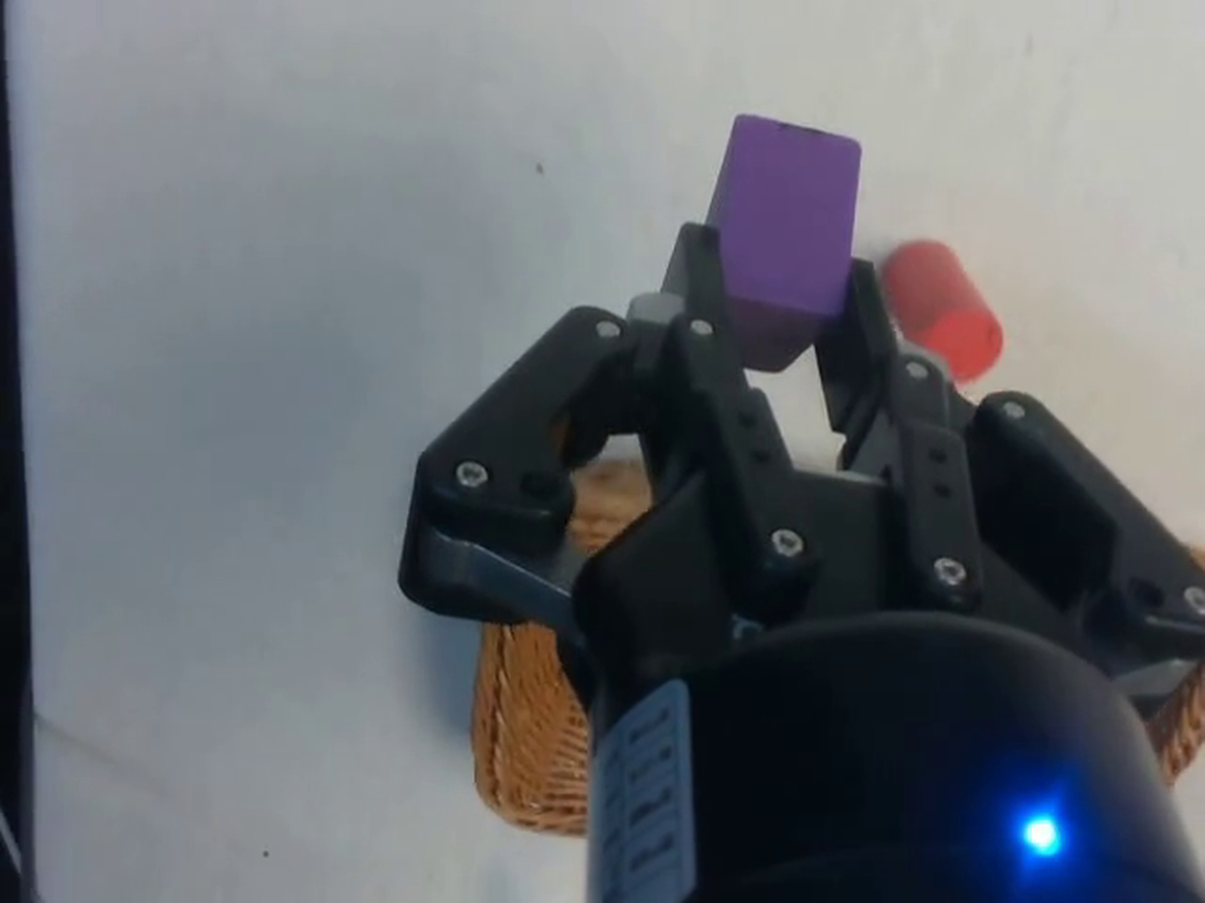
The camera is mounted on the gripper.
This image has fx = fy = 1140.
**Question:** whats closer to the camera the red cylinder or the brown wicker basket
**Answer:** The red cylinder.

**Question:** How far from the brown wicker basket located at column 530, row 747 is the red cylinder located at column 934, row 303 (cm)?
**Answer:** 26.4 cm.

